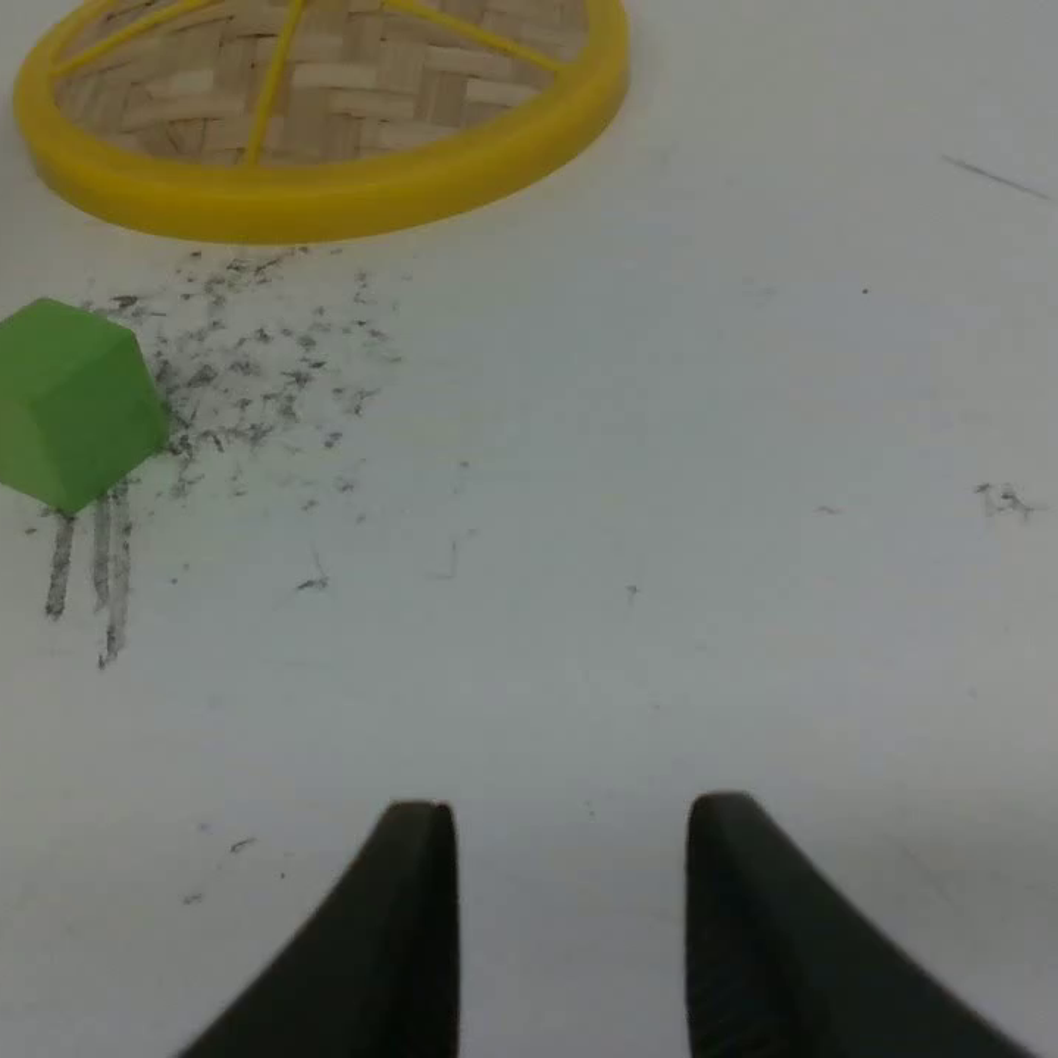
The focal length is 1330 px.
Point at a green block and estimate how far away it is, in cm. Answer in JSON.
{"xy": [49, 387], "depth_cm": 30.7}
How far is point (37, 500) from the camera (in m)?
0.33
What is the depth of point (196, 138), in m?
0.42
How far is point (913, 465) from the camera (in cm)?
31.8
